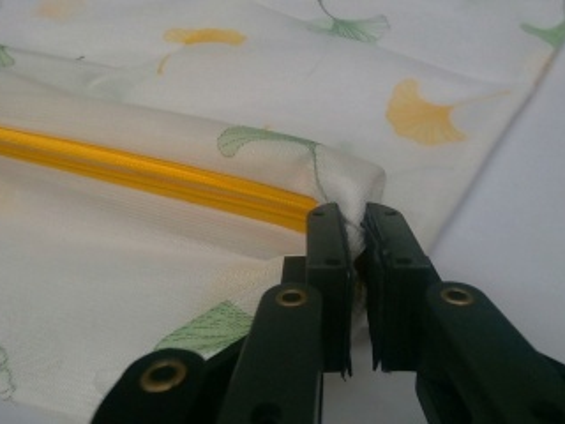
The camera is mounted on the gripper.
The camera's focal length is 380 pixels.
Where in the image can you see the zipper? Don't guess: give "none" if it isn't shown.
x=122, y=166
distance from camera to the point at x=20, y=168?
About 186mm.
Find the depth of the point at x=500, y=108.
About 187mm.
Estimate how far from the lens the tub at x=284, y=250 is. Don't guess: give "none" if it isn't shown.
none
